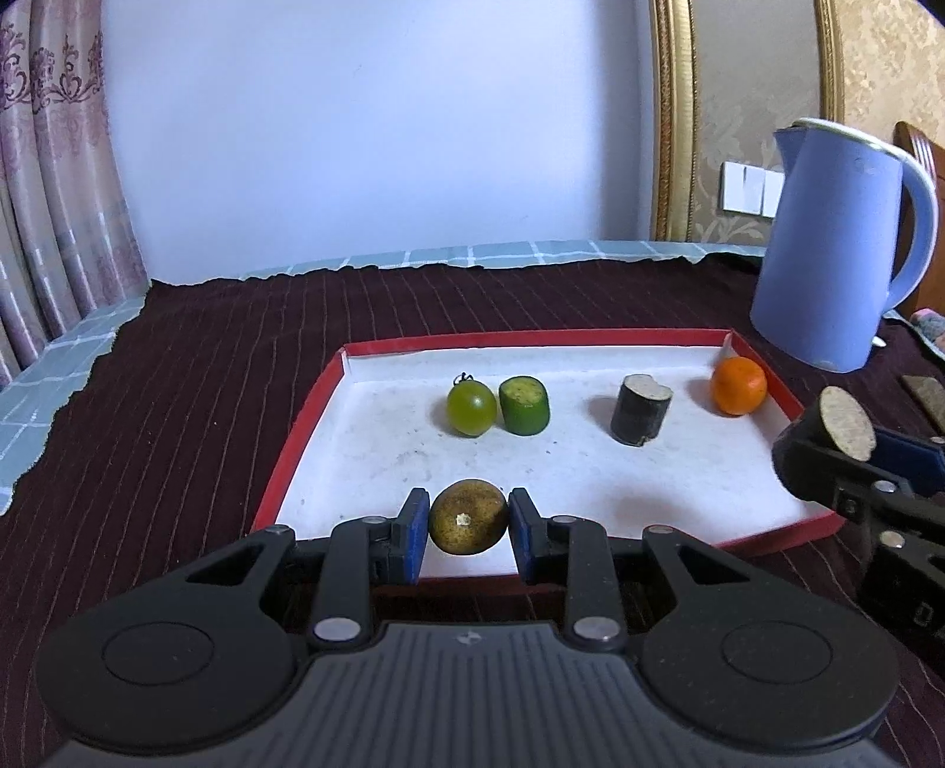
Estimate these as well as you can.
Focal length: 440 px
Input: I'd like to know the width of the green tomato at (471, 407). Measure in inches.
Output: It's about 1.3 in across.
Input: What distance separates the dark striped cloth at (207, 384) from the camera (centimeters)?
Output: Looks like 35.5 cm.
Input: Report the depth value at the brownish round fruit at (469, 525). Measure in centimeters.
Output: Looks like 13.2 cm.
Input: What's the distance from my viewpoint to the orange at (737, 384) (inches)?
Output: Roughly 10.4 in from the viewpoint.
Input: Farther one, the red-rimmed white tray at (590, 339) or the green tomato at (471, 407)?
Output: That would be the red-rimmed white tray.
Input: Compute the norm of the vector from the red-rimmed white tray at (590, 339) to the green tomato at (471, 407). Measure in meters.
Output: About 0.114 m.
